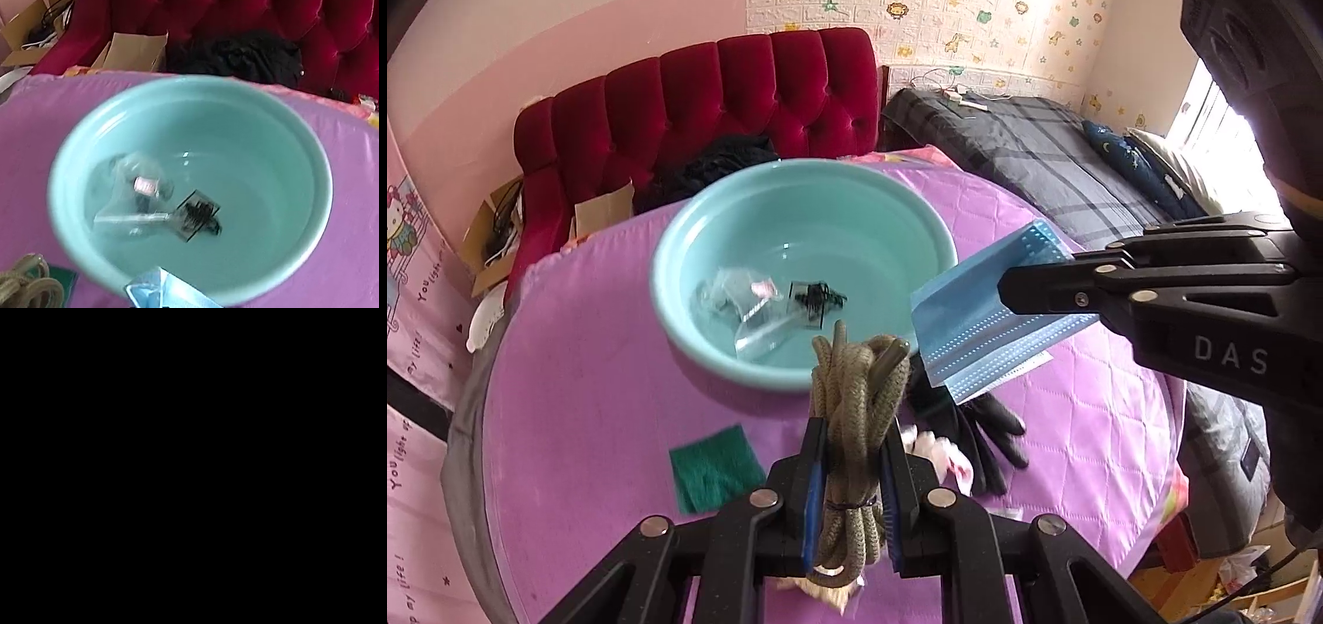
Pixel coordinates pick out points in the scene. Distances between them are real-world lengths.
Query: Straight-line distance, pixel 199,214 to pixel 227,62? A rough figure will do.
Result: 72 centimeters
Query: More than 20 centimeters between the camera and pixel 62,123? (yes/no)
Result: Yes
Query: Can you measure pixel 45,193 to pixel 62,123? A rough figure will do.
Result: 13 centimeters
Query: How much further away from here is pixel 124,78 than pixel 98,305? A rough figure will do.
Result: 25 centimeters
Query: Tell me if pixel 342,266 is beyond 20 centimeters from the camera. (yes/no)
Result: Yes
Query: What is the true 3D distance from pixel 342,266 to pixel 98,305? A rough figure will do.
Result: 27 centimeters
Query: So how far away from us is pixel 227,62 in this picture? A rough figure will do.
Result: 99 centimeters
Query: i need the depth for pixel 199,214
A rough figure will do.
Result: 37 centimeters
